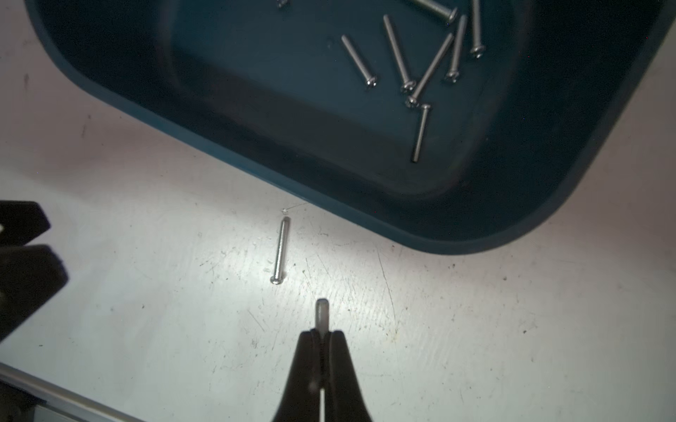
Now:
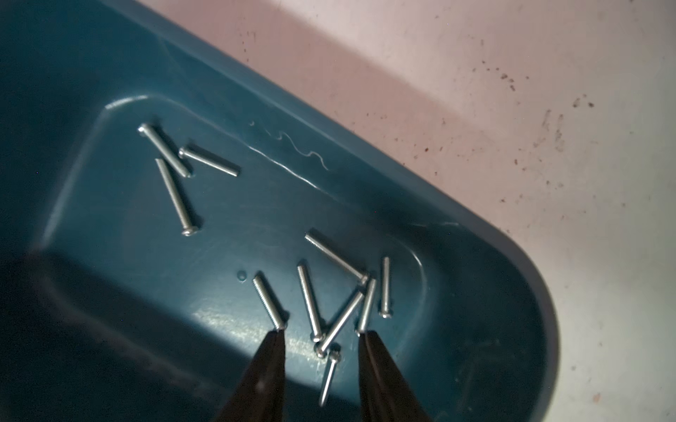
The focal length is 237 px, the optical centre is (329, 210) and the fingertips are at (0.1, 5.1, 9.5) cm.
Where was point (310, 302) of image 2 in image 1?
[397, 51]
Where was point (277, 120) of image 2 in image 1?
out of view
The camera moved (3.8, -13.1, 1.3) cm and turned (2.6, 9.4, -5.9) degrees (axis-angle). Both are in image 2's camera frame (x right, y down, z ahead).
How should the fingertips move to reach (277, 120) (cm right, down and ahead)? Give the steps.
In image 1: out of view, so can't triangulate
Depth by eye ~ 8.8 cm
Right of the camera ~ -1.9 cm
Down from the camera ~ -3.2 cm
Offset = (right, down, depth) - fingertips = (-1.9, -3.2, 8.8) - (0.1, 5.1, 9.5) = (-2.0, -8.3, -0.7) cm
If I closed now, would that point be between the fingertips? no
